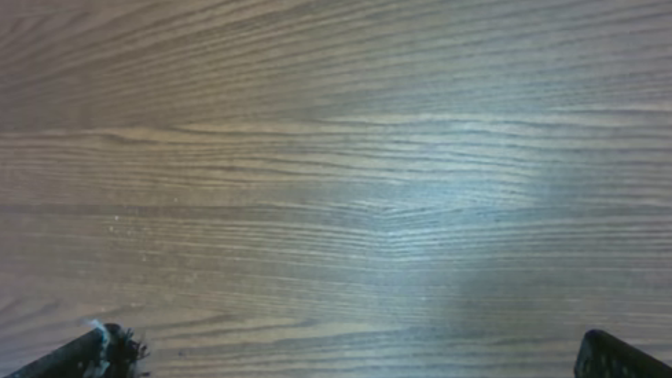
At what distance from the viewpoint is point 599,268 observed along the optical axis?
0.30 metres

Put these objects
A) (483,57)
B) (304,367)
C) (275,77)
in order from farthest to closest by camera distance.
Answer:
1. (275,77)
2. (304,367)
3. (483,57)

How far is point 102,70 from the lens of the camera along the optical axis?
1.453ft

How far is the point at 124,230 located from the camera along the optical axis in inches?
16.53

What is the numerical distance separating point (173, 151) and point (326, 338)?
0.700 ft

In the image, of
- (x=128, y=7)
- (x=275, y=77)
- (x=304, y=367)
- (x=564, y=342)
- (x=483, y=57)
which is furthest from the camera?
(x=128, y=7)

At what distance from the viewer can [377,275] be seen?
0.35 meters

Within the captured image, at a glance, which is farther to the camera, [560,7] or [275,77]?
[275,77]

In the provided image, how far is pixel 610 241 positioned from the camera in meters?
0.30

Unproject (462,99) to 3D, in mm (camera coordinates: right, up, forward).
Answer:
(98, 69, 337)

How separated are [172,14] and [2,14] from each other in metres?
0.21

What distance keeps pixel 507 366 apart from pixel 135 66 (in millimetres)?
414

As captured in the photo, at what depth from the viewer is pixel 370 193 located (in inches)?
13.91

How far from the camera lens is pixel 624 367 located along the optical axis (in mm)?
75

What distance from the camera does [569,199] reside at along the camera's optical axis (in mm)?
309

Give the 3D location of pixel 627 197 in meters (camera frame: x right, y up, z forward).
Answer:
(0.204, -0.006, 0.298)

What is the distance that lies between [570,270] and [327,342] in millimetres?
190

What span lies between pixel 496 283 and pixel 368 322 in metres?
0.10

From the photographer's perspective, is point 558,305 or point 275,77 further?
point 275,77

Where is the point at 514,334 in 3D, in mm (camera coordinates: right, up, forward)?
(129, -105, 313)

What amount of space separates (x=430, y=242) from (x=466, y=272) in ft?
0.11

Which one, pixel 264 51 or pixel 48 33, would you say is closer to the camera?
pixel 264 51

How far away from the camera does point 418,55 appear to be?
0.35 meters
